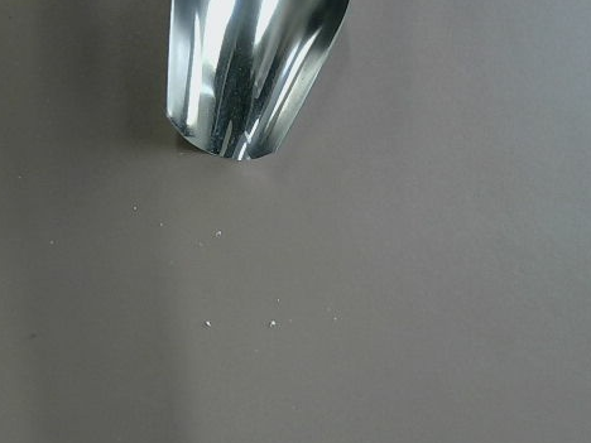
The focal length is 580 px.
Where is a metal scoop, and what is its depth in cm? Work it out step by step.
Position in the image: (253, 20)
Opposite edges: (169, 21), (339, 32)
Span in the image = √((339 - 169)² + (32 - 21)²) = 170 px
True span ≈ 9.4 cm
Depth = focal length × true span / span in the image = 580 × 9.4 / 170 = 32.1 cm
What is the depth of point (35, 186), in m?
0.35
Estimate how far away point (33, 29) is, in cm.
35.3
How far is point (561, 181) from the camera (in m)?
0.36
